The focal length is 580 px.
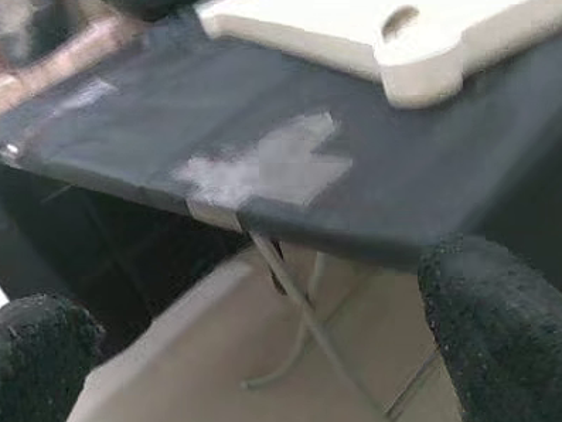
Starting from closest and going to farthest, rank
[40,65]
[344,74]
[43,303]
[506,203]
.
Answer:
[43,303], [506,203], [344,74], [40,65]

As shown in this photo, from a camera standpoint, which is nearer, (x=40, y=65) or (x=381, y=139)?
(x=381, y=139)

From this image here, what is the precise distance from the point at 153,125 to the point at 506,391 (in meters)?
0.514

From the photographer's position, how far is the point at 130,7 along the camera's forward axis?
1074 mm

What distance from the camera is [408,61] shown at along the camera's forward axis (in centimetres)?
41.0

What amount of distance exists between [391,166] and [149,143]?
9.56 inches

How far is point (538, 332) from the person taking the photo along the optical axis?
0.073 metres

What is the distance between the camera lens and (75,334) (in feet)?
0.305

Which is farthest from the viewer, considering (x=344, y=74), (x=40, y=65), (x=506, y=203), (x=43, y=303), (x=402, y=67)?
(x=40, y=65)

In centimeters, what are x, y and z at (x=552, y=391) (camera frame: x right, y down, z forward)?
(3.1, 2.1, 6.9)

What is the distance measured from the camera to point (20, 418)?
0.070 metres

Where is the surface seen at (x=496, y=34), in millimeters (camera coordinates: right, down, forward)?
(154, -126, 448)

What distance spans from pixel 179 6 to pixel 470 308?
1071 millimetres

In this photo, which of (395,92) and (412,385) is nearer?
(395,92)

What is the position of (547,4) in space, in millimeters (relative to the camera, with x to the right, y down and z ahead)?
(193, -150, 460)

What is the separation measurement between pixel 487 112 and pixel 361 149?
3.22 inches

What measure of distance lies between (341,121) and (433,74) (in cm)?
6.9

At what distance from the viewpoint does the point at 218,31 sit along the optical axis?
2.586 feet

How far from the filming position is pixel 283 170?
0.406 metres

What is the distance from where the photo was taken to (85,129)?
0.625 meters

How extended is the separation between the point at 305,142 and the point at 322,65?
15.4cm

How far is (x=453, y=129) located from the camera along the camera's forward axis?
38.6 cm

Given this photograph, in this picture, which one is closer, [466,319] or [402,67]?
[466,319]
